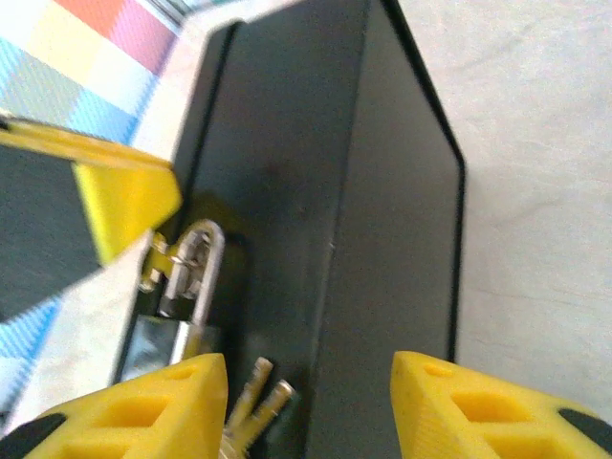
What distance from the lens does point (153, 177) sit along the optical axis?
129 millimetres

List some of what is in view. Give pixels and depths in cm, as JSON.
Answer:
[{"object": "padlock", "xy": [163, 337], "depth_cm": 11.6}]

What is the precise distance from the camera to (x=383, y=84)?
0.137m

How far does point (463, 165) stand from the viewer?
0.865 ft

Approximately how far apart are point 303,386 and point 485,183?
0.729 ft

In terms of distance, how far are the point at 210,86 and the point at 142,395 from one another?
0.432 feet

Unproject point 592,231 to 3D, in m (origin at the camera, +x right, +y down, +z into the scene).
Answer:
(0.169, 0.001, 0.217)

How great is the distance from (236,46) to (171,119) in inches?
16.68

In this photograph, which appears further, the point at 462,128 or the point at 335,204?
the point at 462,128

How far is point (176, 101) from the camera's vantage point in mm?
557

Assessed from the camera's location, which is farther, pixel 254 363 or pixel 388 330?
pixel 388 330

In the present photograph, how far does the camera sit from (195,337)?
10.6 cm

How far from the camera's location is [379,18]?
0.135 meters

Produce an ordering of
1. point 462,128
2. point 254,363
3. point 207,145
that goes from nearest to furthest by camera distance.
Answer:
1. point 254,363
2. point 207,145
3. point 462,128

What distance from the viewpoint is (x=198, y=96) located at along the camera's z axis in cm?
16.5

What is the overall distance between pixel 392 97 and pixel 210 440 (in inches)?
5.03

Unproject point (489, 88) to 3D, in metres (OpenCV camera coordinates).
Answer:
(0.141, -0.107, 0.280)

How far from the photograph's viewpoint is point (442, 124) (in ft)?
0.659
